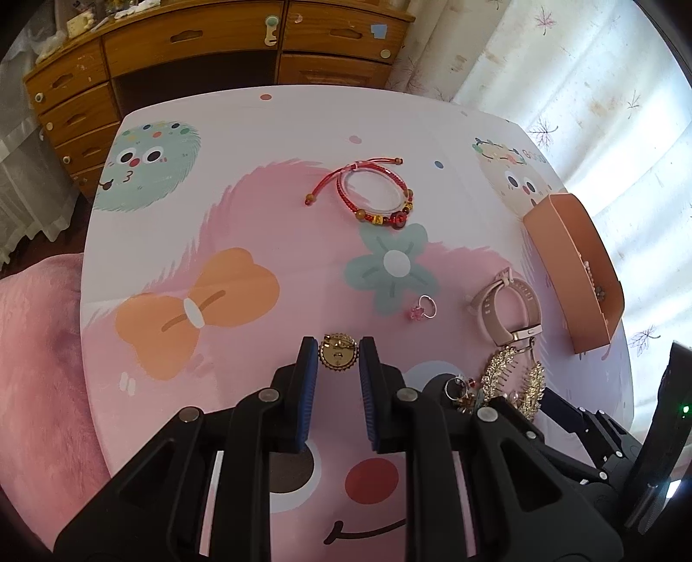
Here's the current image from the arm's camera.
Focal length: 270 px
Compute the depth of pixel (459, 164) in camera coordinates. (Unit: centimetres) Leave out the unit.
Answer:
26.0
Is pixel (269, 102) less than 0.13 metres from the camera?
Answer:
No.
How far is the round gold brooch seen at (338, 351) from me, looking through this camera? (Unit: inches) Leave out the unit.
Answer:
5.2
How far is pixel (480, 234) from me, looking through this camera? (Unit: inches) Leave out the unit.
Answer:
8.7
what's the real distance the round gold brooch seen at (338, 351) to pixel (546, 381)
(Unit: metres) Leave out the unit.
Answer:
0.212
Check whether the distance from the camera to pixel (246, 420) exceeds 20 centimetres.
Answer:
No.
